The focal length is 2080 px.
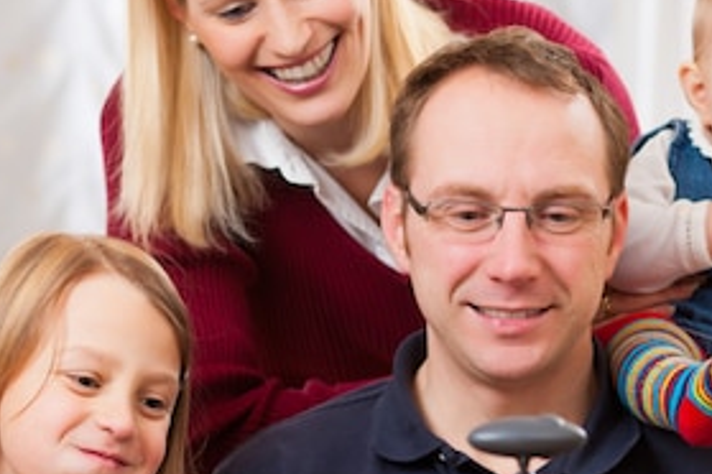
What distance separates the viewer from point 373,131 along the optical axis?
233 centimetres

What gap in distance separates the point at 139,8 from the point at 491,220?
683 millimetres

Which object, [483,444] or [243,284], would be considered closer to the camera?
[483,444]

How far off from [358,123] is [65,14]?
10.9 feet

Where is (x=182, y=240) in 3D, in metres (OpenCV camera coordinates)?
(-0.19, 0.00, 2.32)

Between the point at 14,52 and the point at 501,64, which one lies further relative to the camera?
the point at 14,52

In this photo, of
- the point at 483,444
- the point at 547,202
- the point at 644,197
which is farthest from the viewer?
the point at 644,197

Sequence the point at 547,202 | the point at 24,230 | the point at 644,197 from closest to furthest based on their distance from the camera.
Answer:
the point at 547,202 < the point at 644,197 < the point at 24,230

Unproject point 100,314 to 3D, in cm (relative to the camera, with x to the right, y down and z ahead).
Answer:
(-23, 7, 188)

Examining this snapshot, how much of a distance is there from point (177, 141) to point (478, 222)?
2.05 ft

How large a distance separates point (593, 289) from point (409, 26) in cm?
65

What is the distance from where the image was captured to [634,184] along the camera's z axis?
214 cm

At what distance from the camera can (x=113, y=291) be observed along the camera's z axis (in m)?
1.90

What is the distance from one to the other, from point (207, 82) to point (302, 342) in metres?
0.35

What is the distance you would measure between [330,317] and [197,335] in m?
0.22

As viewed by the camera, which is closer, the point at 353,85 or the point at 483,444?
the point at 483,444

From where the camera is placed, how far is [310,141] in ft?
7.72

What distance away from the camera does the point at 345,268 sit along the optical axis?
243 centimetres

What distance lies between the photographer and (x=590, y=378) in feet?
6.28

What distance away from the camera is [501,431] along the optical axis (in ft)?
4.06

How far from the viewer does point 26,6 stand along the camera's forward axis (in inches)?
218

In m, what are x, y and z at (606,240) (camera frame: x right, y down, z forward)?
(0.22, 0.00, 1.83)

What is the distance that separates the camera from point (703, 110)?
2130 mm
